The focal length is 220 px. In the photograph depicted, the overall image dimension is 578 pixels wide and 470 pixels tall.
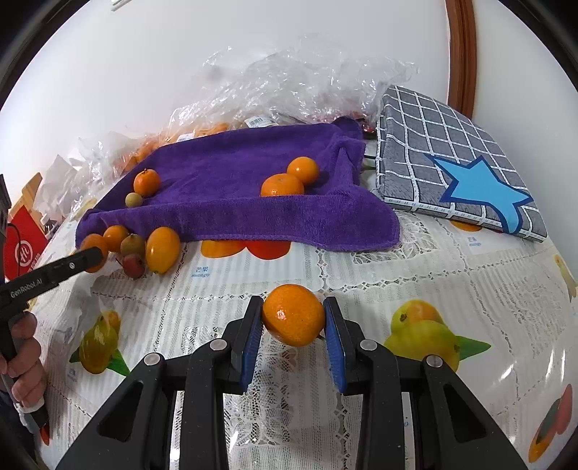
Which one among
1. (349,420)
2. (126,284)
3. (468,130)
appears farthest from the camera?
(468,130)

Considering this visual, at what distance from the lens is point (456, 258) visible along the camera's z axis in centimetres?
15.1

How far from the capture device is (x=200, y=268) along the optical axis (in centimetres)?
17.5

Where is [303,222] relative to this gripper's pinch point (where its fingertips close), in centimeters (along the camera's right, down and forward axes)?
(0.7, -5.4, 3.8)

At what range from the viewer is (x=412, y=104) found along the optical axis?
291 mm

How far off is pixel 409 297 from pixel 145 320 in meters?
0.20

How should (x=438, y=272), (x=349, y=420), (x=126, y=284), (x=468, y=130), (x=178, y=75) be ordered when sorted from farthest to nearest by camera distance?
(x=178, y=75)
(x=468, y=130)
(x=126, y=284)
(x=438, y=272)
(x=349, y=420)

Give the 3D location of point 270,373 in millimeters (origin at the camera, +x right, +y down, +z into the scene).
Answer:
(-13, 73, 112)

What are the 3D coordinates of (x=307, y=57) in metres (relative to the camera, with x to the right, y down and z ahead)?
(0.023, -0.290, 0.252)

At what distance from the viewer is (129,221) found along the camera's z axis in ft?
0.63

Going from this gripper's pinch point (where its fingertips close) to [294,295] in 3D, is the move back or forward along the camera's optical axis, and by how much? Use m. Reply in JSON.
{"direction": "back", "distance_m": 0.023}

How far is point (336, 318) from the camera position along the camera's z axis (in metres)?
0.09

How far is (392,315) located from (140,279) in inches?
8.33

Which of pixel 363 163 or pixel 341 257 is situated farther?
pixel 363 163

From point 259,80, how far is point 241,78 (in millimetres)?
42

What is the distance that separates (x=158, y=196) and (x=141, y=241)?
10.9 centimetres

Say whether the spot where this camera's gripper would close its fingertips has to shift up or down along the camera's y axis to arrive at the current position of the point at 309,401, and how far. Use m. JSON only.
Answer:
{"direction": "down", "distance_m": 0.047}

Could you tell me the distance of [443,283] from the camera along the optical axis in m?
0.14

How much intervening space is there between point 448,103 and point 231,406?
0.71 meters

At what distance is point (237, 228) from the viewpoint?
185 mm

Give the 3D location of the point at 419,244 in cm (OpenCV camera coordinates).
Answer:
(10.7, 0.0, 16.6)

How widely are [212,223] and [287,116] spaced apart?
0.863ft

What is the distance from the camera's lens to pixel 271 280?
0.16m

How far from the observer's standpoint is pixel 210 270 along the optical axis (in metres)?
0.17

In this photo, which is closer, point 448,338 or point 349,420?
point 349,420

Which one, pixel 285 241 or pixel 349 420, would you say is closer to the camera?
pixel 349 420

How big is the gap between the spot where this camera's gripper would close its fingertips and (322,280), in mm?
35
